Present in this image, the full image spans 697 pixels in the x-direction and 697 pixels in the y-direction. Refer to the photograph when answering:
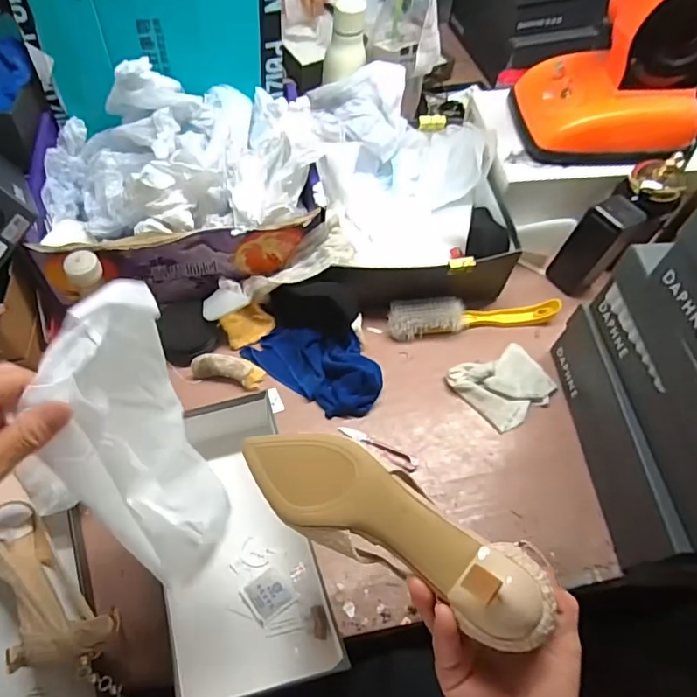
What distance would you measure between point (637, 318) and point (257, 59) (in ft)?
2.00

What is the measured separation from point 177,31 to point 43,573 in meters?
0.73

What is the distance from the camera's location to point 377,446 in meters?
0.64

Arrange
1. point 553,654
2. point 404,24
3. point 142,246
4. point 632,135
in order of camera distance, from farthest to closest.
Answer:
point 404,24 > point 632,135 > point 142,246 > point 553,654

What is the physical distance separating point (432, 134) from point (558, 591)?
69.4 centimetres

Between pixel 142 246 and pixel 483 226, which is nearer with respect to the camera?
pixel 142 246

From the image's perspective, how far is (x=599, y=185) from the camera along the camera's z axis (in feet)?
2.61

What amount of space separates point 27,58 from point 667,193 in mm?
901

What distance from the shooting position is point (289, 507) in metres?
0.36

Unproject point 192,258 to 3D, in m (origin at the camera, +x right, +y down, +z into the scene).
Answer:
(-0.220, -0.119, 0.668)

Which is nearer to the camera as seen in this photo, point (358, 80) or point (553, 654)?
point (553, 654)

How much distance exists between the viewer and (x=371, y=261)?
763 millimetres

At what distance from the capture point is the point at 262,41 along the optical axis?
75.4cm

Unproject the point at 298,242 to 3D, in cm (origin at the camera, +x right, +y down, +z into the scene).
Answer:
(-7.9, -14.0, 70.3)

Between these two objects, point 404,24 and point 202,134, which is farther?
point 404,24

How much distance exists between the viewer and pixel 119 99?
707 mm

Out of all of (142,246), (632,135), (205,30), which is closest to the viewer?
(142,246)

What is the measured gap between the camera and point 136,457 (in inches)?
15.00

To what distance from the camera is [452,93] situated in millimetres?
1010

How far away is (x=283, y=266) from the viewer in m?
0.72

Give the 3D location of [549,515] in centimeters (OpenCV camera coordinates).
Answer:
(21.9, 19.6, 60.8)

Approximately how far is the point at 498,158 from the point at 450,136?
0.285 ft

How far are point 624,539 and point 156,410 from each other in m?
0.52
